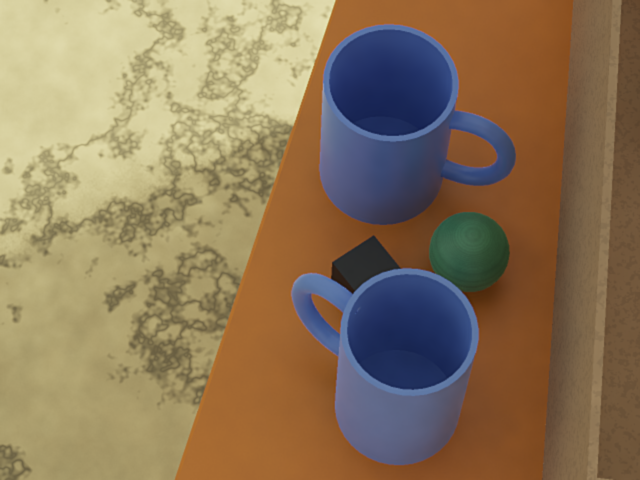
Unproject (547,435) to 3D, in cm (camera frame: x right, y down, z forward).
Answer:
(11.7, 10.0, 92.8)

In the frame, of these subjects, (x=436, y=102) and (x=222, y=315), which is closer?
(x=436, y=102)

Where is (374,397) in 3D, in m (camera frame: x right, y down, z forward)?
(0.026, 0.074, 0.856)

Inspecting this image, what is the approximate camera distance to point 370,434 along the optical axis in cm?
90.2

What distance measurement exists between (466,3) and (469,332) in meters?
0.263

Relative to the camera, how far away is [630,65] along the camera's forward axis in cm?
103.5

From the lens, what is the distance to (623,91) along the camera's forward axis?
1.028 metres

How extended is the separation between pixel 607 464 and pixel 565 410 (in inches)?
3.35

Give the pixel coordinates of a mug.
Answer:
(396, 101)

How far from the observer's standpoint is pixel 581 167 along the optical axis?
91.0cm

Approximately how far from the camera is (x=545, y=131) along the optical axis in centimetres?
101.9

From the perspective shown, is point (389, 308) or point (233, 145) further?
point (233, 145)

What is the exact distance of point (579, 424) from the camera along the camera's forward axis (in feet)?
2.621

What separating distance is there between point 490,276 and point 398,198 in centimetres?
6.5

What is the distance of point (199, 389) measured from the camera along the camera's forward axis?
1.846 m

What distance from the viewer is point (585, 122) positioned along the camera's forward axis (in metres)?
0.915

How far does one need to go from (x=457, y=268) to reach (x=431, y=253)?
19 millimetres

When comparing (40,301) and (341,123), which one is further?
(40,301)
